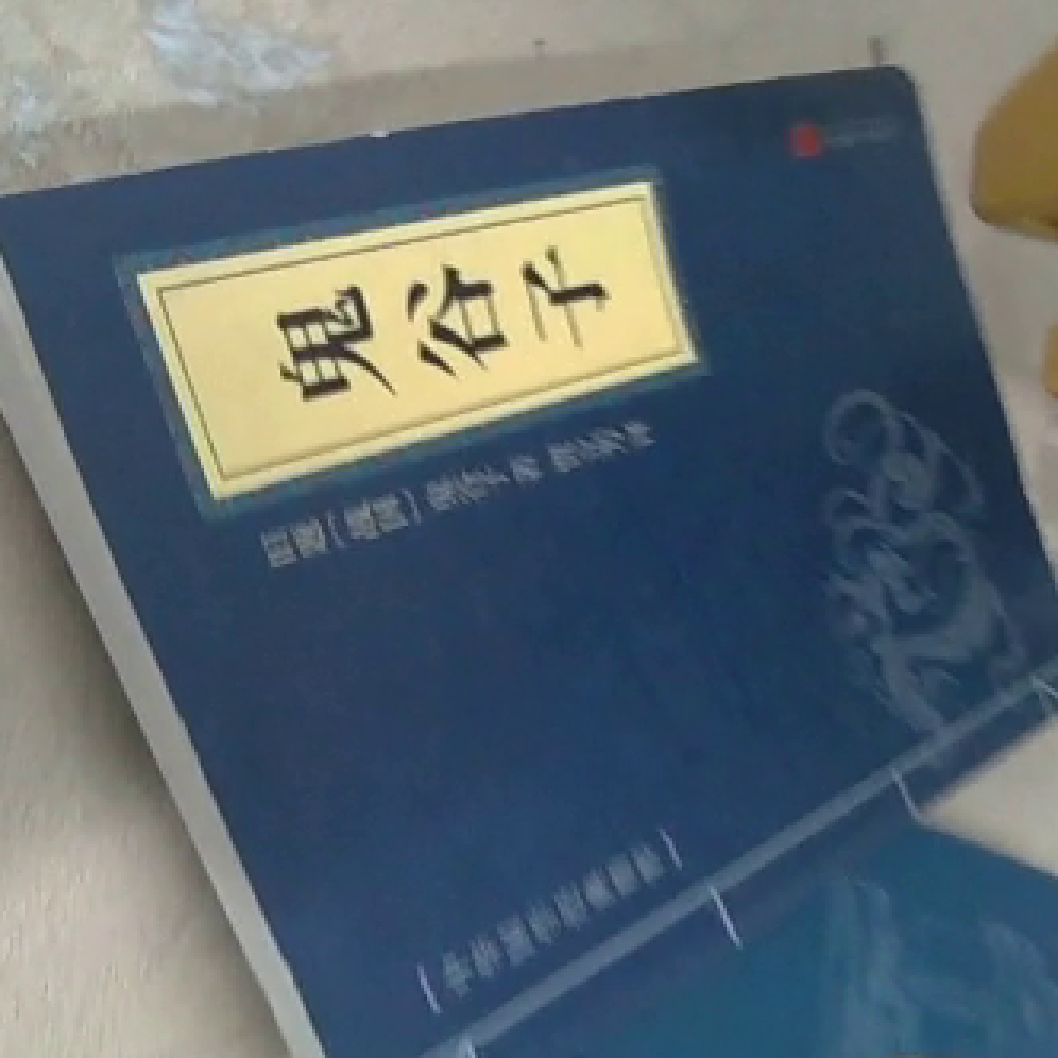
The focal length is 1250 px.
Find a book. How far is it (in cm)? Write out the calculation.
Pixel: (587, 556)
Edges: (401, 133), (760, 915)
Apparent size = √((760 − 401)² + (915 − 133)²) = 860 px
True size ≈ 12.9 cm
Distance from the camera = focal length × true size / apparent size = 1250 × 12.9 / 860 = 18.8 cm
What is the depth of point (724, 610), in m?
0.199
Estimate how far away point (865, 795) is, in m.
0.209
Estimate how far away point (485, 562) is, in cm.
17.7
